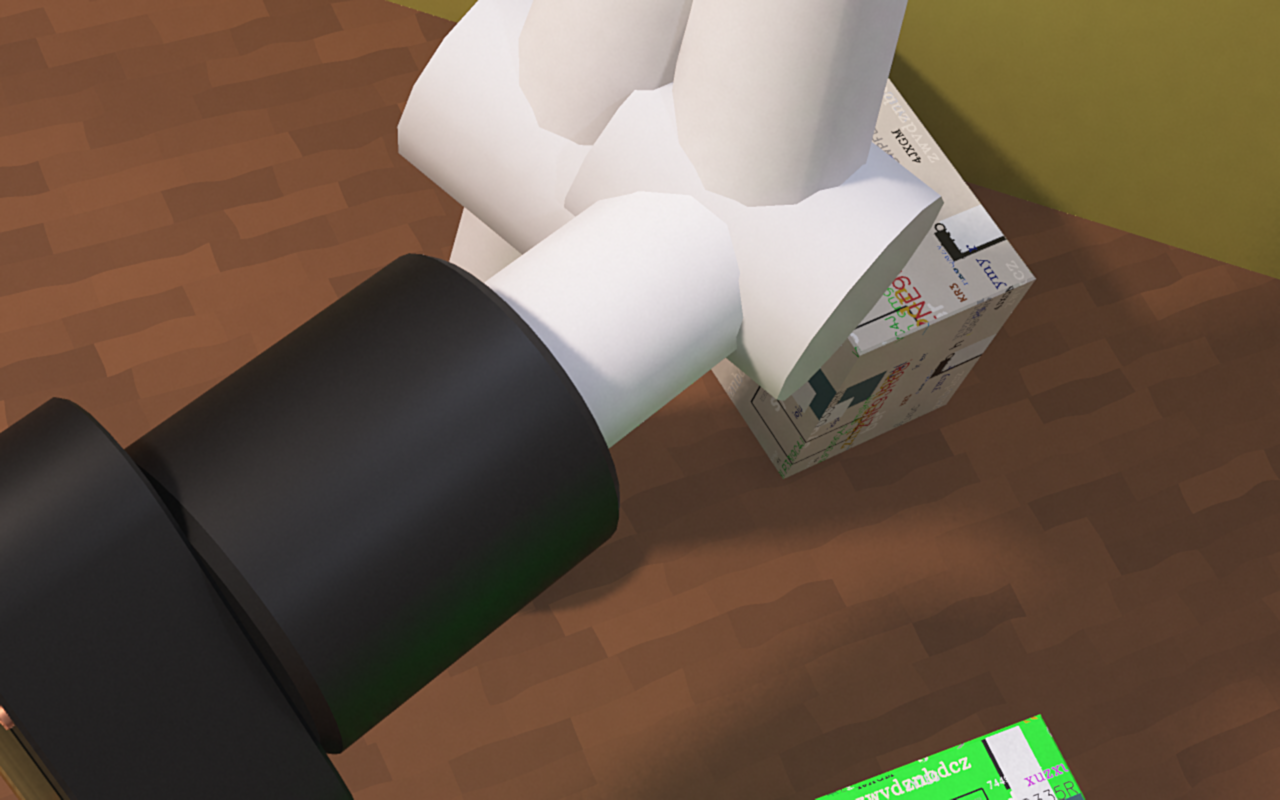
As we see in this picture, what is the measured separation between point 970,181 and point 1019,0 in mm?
93

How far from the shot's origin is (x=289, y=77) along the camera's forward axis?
2.315ft

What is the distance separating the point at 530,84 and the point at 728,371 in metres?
0.24

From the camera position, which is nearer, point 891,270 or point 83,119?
point 891,270

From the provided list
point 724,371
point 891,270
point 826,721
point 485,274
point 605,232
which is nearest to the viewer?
point 605,232

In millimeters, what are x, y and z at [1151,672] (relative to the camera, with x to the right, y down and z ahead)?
(164, 87, 667)

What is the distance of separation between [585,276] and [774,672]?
0.794ft

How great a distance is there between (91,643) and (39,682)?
0.44 inches

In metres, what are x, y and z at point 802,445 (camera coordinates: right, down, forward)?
(0.051, 0.014, 0.652)

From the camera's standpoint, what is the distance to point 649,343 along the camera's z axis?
1.401ft

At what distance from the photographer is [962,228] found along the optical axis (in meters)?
0.64

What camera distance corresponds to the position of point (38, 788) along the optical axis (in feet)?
1.27

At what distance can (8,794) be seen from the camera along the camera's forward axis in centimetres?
56.5

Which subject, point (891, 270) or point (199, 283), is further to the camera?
point (199, 283)

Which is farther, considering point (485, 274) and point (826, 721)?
point (826, 721)

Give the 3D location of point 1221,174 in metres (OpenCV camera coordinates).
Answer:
(0.201, -0.078, 0.723)

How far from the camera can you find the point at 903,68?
0.71 m

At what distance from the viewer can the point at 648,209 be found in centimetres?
43.7

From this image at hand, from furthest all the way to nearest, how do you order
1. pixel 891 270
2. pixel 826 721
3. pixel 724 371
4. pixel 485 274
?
1. pixel 724 371
2. pixel 826 721
3. pixel 485 274
4. pixel 891 270

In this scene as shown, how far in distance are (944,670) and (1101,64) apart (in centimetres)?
20.7

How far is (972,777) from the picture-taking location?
0.44 meters

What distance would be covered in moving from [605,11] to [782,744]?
27.4 cm

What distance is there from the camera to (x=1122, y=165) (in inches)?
28.69
